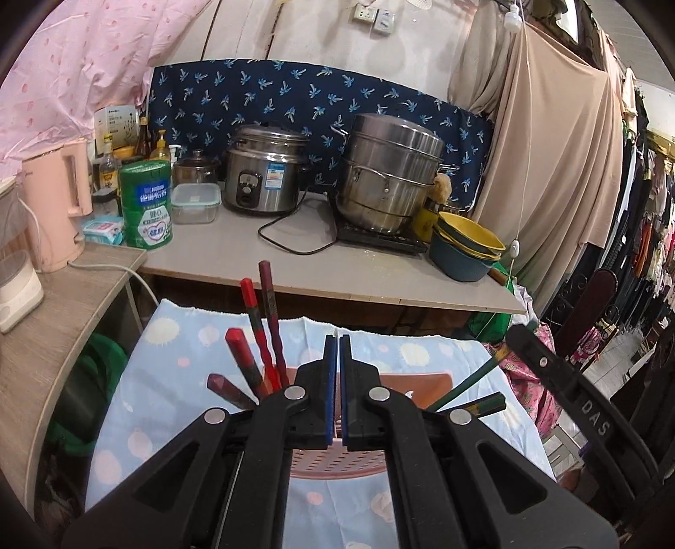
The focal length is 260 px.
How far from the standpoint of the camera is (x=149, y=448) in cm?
18.5

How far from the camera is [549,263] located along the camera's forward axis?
955 mm

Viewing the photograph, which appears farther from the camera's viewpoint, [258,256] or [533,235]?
[533,235]

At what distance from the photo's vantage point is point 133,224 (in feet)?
1.378

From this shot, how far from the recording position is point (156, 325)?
1.118 ft

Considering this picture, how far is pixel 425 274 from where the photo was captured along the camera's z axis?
690mm

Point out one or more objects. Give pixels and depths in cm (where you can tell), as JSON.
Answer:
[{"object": "green stick", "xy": [464, 382]}, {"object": "pale blue cloth", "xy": [177, 346], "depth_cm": 32.2}, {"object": "lidded rice cooker", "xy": [263, 173], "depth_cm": 65.0}, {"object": "clear lidded box", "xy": [196, 203]}, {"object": "green tin", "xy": [147, 207], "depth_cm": 41.9}, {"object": "tiered steel steamer", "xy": [388, 178], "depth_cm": 61.7}]

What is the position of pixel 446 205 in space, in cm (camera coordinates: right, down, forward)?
(38.7, -24.6, 85.0)

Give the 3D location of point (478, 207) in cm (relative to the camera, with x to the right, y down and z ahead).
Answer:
(58.8, -28.1, 95.4)

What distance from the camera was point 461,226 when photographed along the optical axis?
0.808m

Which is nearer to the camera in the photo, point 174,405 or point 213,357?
point 174,405

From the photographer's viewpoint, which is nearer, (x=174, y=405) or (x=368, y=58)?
(x=174, y=405)

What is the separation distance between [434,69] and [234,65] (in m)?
0.833

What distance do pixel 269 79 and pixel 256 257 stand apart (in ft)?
2.230

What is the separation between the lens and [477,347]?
0.515 meters

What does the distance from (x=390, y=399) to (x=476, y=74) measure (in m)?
1.268

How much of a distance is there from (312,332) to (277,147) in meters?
0.508

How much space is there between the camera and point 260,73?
2.278 feet
